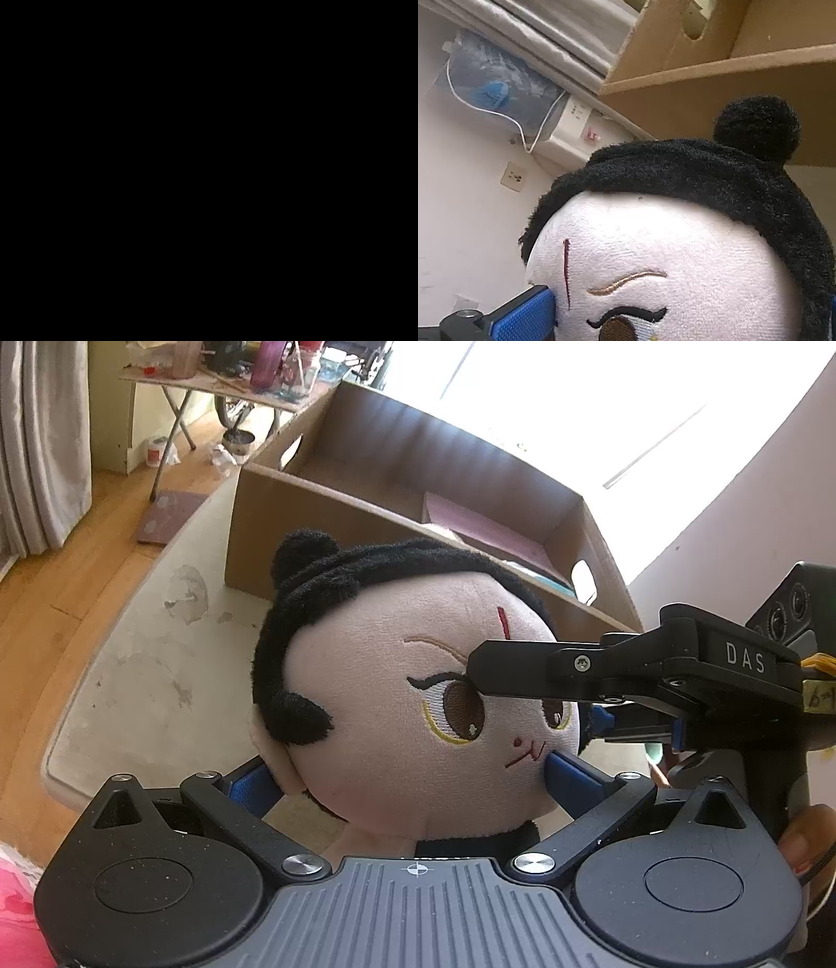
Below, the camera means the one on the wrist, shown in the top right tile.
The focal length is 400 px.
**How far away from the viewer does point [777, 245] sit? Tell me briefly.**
Its depth is about 3.9 inches.

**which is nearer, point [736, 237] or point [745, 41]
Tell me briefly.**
The closer one is point [736, 237].

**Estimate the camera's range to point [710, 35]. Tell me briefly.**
Maybe 15.5 inches.

